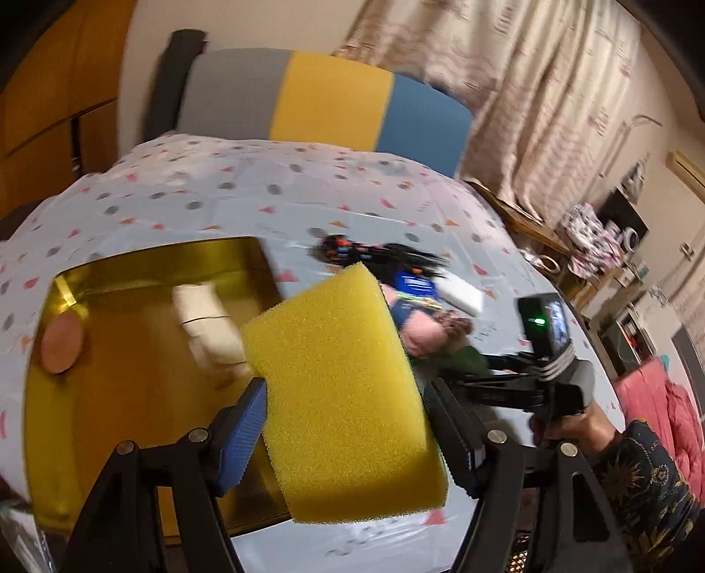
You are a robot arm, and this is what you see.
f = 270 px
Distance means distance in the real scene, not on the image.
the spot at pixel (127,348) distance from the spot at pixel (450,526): 37.0cm
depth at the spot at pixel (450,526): 18.4cm
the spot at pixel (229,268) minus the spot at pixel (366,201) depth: -27.8cm
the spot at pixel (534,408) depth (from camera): 19.5cm
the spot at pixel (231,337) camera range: 23.4cm
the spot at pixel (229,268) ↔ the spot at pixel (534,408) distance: 36.7cm
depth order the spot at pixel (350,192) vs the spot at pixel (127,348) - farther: the spot at pixel (350,192)
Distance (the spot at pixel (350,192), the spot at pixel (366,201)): 5.1cm
